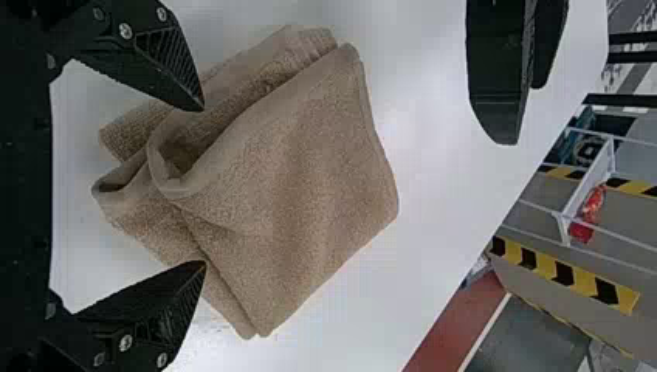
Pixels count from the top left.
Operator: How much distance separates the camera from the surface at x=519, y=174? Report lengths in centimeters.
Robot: roughly 54.6 cm
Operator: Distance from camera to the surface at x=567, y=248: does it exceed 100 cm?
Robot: yes
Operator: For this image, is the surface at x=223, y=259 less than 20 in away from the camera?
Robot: yes
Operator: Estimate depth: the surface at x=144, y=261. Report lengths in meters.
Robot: roughly 0.255 m
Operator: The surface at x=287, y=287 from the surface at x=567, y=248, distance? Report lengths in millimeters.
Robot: roughly 2030 mm
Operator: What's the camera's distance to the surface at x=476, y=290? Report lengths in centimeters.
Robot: roughly 244.3 cm
